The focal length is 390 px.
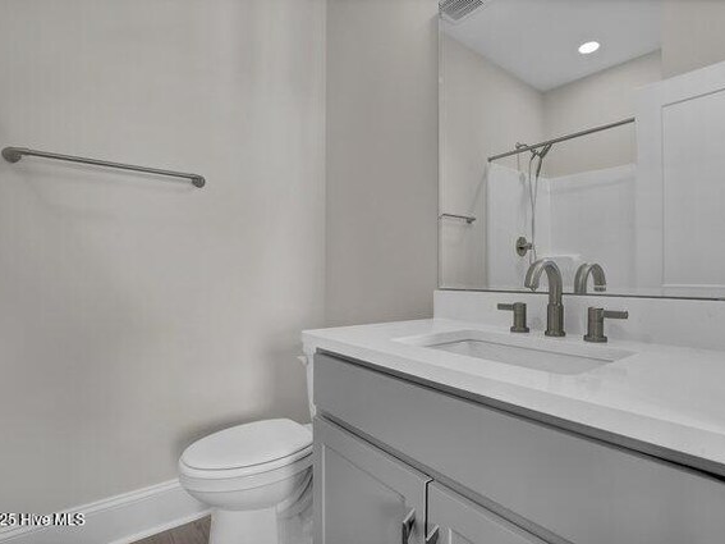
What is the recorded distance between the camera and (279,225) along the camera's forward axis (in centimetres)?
183

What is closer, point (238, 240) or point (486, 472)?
point (486, 472)

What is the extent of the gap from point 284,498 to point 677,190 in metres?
1.34

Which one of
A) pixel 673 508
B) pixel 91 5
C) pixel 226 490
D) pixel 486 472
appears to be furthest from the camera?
pixel 91 5

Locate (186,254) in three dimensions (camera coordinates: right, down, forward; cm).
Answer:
(-70, -7, 159)

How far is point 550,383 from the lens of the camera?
55 centimetres

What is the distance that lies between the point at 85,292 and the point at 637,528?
162 cm

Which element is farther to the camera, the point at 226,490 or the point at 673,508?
the point at 226,490

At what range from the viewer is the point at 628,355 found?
76 cm

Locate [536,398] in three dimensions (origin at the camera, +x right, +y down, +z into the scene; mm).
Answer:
(232, 169, 518)

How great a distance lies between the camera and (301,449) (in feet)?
4.12

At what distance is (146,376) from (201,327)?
10.2 inches

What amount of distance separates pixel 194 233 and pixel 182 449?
86 cm

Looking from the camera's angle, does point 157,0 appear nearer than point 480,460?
No

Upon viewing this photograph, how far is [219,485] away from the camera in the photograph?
1.13 meters

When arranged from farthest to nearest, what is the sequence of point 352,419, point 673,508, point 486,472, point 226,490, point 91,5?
point 91,5 → point 226,490 → point 352,419 → point 486,472 → point 673,508

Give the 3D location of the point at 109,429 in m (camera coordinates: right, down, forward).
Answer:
(-0.90, 0.56, 1.43)

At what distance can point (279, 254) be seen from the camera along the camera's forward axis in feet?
5.98

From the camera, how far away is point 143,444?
4.91ft

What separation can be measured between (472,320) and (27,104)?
1.60 meters

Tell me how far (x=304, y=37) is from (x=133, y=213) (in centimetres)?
116

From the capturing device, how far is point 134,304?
4.89 ft

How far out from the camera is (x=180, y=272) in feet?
5.20
